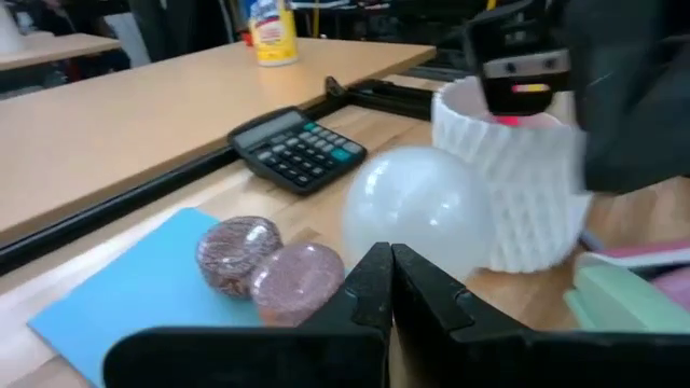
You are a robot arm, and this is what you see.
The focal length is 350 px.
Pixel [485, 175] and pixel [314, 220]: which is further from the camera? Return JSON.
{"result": "pixel [314, 220]"}
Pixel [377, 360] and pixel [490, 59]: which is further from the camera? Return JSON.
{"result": "pixel [490, 59]"}
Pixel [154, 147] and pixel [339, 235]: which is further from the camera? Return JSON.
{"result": "pixel [154, 147]"}
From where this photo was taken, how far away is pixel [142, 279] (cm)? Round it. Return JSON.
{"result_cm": 29}
